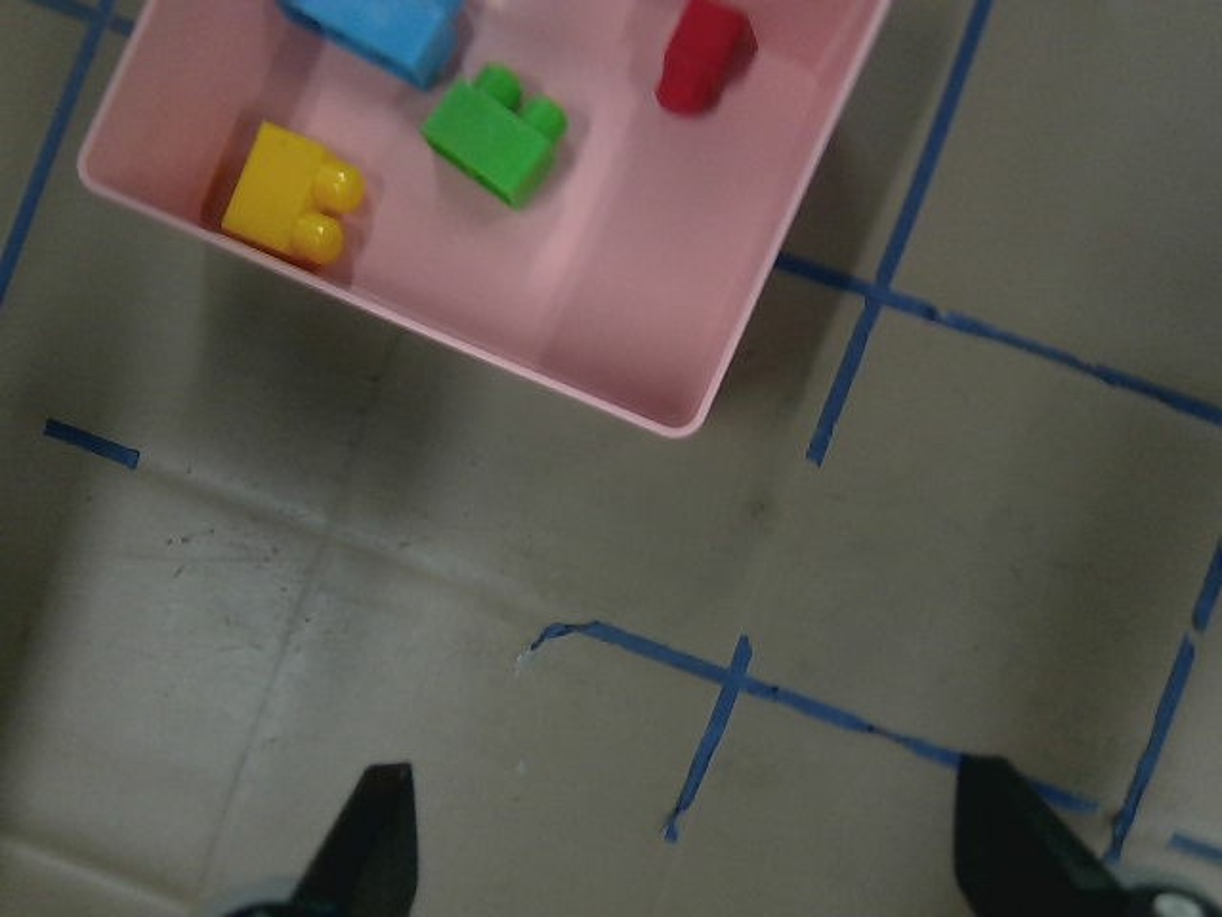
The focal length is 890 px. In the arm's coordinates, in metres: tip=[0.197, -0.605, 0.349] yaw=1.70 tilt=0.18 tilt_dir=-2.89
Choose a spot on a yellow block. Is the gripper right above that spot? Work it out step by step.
Yellow block: at (294, 182)
Spot straight below the gripper: (654, 598)
Gap right in the image ≈ -0.190 m
Gap up in the image ≈ 0.234 m
Image right, in the arm's axes = (cos(yaw), sin(yaw)) = (cos(1.70), sin(1.70)) = (-0.129, 0.992)
Image up, in the arm's axes = (-sin(yaw), cos(yaw)) = (-0.992, -0.129)
Move = gap right × image right + gap up × image up = -0.190 × (-0.129, 0.992) + 0.234 × (-0.992, -0.129) = (-0.208, -0.219) m
Goal = tip + move = (0.197, -0.605) + (-0.208, -0.219) = (-0.011, -0.824) m
Distance to move = √((-0.208)² + (-0.219)²) = 0.302 m
Lined up (within 0.02 m)? 0.302 ≥ 0.02, so no
